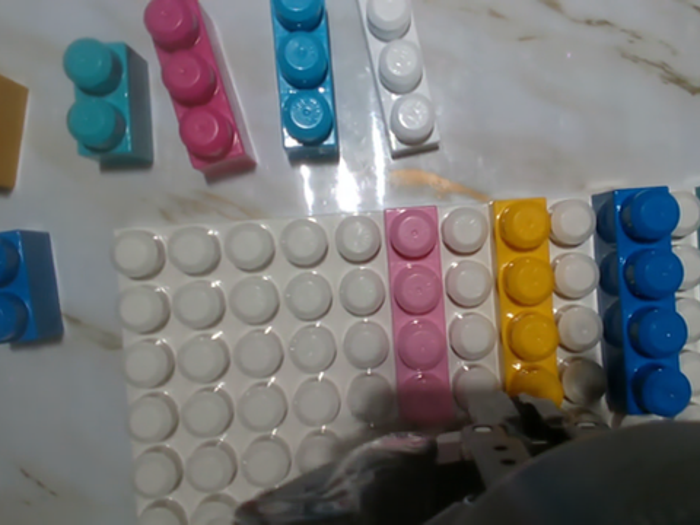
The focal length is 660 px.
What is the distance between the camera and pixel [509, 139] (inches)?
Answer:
16.6 in
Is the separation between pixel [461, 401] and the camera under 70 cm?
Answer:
yep
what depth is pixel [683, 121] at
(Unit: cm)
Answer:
41.8 cm
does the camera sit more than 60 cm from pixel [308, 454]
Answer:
nope
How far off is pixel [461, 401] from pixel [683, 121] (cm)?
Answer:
23.1 cm
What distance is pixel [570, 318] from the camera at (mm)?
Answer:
387 mm
